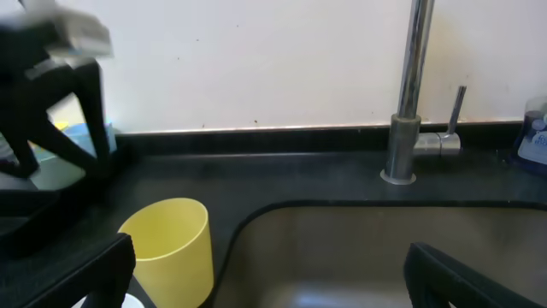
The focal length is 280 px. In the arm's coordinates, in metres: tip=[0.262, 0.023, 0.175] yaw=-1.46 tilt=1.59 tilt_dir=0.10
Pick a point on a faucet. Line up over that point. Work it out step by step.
Faucet: at (410, 102)
Where the gripper would land: below the image
Error right in the image: about 0.167 m
Error up in the image: about 0.272 m
Image right, in the arm's axes = (cos(yaw), sin(yaw)) = (cos(-1.46), sin(-1.46)) = (0.111, -0.994)
Image up, in the arm's axes = (-sin(yaw), cos(yaw)) = (0.994, 0.111)
Move = error right * image right + error up * image up = 0.167 * (0.111, -0.994) + 0.272 * (0.994, 0.111) = (0.289, -0.136) m
Goal = tip + move = (0.262, 0.023) + (0.289, -0.136) = (0.551, -0.113) m
Length of the move = sqrt(0.289^2 + (-0.136)^2) = 0.319 m
Lined up before the move (within 0.02 m)? 0.319 >= 0.02, so no
